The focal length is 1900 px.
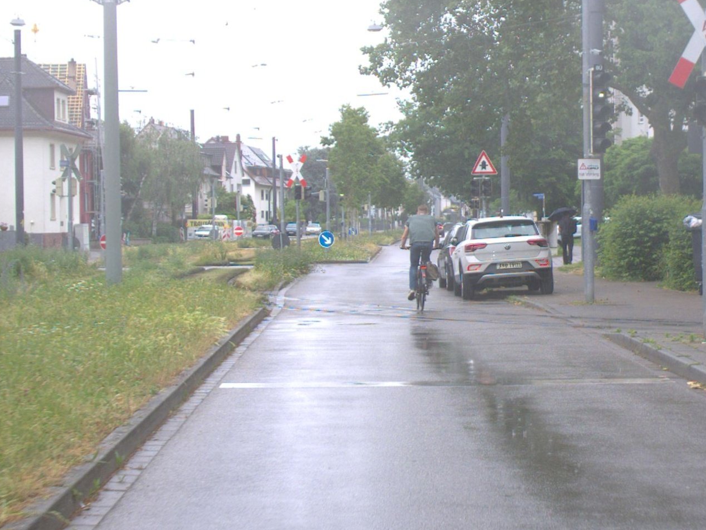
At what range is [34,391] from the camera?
43.0 feet

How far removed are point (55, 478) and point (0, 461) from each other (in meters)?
0.46

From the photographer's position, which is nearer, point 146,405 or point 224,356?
point 146,405

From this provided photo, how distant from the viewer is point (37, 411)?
12.1 metres

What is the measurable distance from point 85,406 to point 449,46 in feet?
157

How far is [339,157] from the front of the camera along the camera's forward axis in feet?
238

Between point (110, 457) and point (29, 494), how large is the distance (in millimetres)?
1743

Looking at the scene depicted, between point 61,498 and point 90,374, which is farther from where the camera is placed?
point 90,374

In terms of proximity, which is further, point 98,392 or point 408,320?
point 408,320

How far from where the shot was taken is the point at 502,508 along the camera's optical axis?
398 inches

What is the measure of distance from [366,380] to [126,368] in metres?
3.43

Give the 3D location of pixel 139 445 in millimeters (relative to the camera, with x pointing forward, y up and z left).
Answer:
(12134, -1138, 1352)

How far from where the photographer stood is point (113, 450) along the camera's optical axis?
11.5 m

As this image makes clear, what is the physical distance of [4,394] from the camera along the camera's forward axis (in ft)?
41.8

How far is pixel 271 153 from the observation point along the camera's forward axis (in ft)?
238

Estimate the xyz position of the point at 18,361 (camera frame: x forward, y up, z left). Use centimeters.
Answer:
(1476, -74, 257)

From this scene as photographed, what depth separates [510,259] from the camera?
119 feet

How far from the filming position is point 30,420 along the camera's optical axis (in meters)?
11.0

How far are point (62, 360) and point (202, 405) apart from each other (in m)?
1.20

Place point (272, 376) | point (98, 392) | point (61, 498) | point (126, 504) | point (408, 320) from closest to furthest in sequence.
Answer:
point (61, 498)
point (126, 504)
point (98, 392)
point (272, 376)
point (408, 320)

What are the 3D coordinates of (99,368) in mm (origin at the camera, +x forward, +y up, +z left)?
(15004, -806, 1986)

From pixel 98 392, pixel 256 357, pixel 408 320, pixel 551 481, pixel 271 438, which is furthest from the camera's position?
pixel 408 320

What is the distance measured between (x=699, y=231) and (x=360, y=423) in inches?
857
